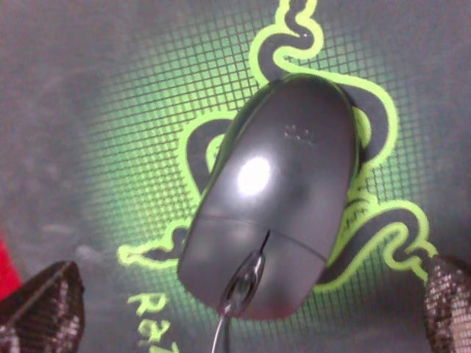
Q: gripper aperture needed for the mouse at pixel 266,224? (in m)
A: About 0.054 m, judging by the image.
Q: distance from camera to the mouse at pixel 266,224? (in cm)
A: I'd estimate 17.2 cm.
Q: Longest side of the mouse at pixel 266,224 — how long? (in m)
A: It's 0.107 m long.
